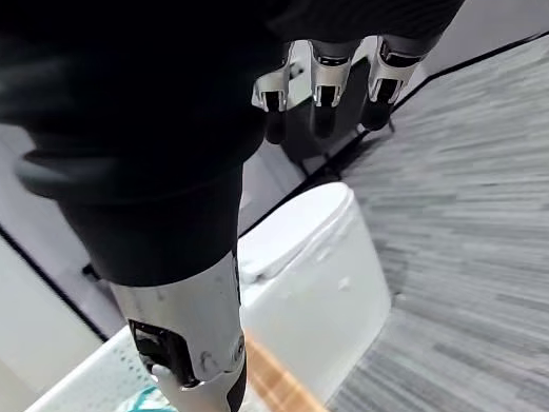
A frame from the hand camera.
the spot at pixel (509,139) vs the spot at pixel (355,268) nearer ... the spot at pixel (355,268)
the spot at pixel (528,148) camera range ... 53.5 inches
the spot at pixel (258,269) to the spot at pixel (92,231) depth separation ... 29.7 inches
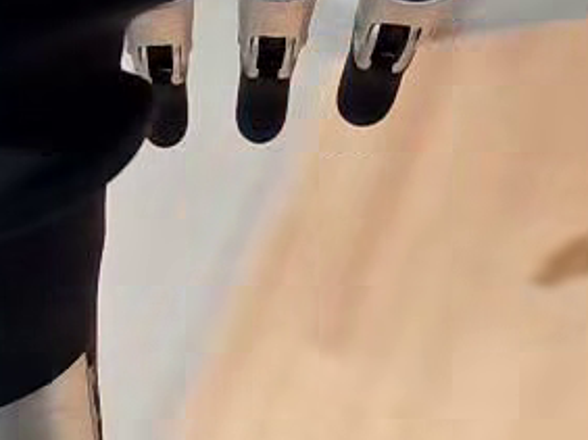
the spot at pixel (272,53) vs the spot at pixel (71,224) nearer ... the spot at pixel (71,224)
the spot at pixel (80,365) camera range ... 2.9 inches
